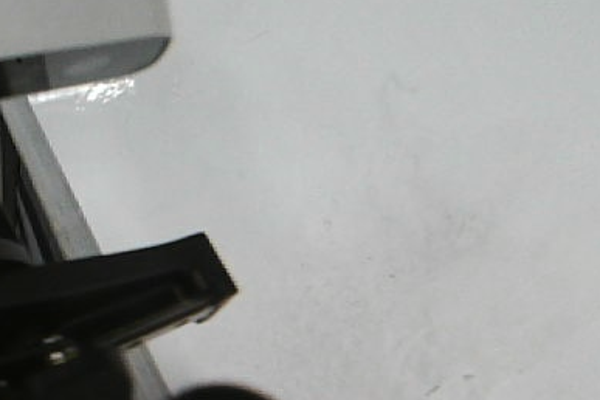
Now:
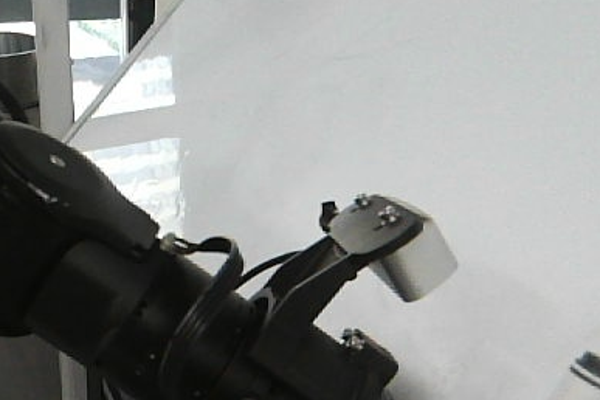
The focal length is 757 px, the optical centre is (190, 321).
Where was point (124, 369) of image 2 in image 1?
moved
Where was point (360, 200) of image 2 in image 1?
moved
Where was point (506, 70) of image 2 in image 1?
out of view
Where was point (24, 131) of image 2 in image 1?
moved
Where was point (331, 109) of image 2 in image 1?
out of view
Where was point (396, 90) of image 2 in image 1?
out of view
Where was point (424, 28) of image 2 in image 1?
out of view
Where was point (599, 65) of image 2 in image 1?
out of view
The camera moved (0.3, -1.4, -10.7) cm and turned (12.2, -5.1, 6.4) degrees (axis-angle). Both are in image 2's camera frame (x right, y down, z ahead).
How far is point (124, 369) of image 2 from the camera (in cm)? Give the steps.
Match in image 1: it moved, so can't triangulate
Depth ≈ 26.4 cm
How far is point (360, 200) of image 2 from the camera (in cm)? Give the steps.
Match in image 1: it moved, so can't triangulate
Depth ≈ 26.8 cm
